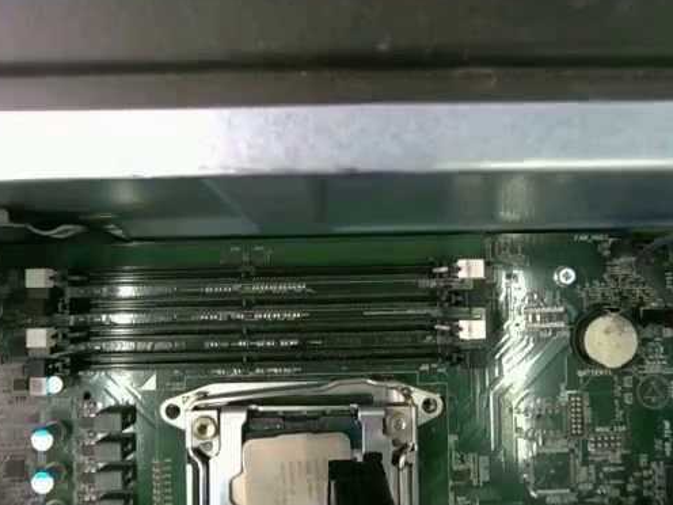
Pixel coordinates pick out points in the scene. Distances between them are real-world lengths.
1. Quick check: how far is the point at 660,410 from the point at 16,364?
Best guess: 0.240 m.
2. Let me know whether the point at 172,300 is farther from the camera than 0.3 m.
No
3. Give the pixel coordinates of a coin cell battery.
603,337
